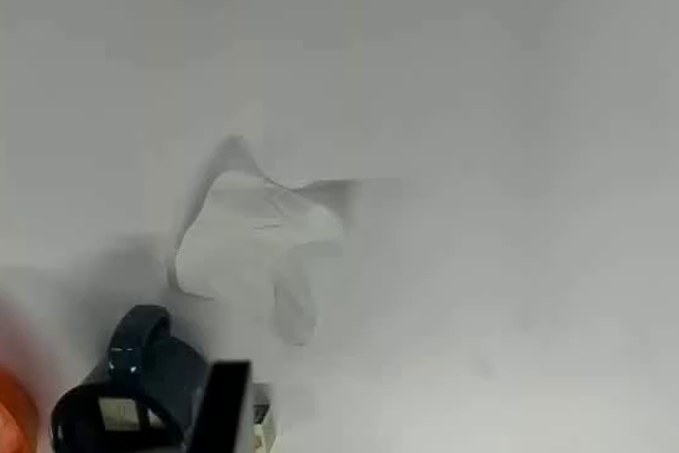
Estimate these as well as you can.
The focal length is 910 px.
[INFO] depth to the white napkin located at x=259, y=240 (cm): 67.1
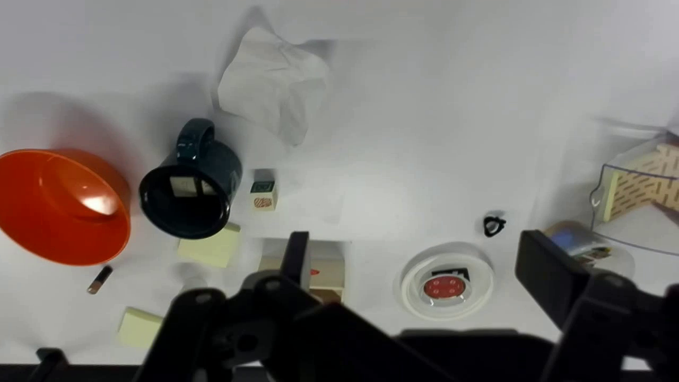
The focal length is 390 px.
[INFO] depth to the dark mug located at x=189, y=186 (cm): 49.9
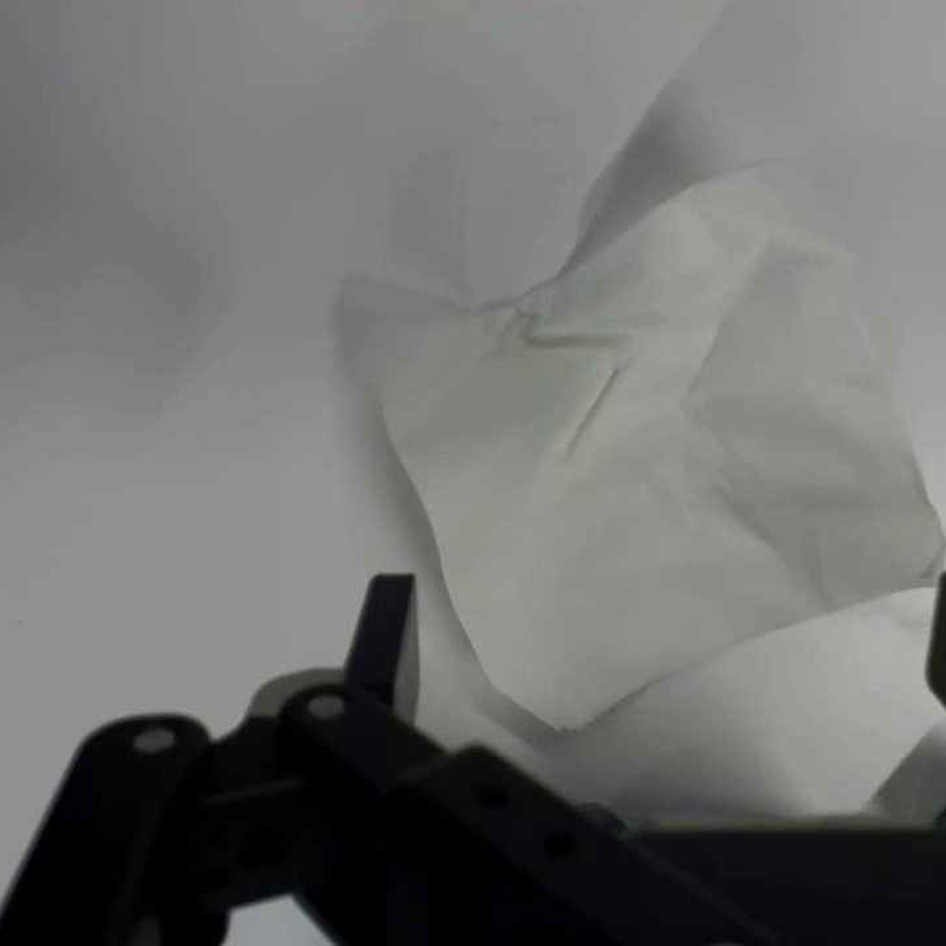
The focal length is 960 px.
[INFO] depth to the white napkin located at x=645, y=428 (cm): 24.1
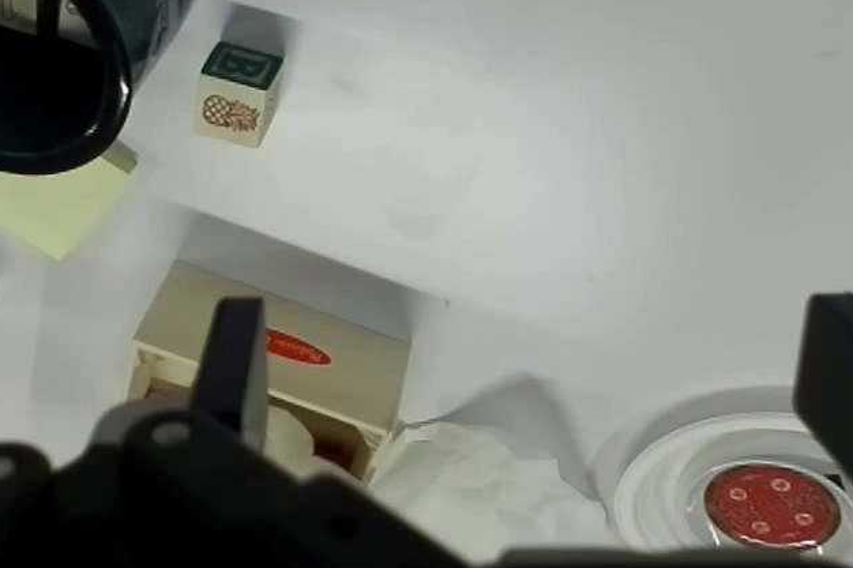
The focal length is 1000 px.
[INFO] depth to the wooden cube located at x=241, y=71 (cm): 42.2
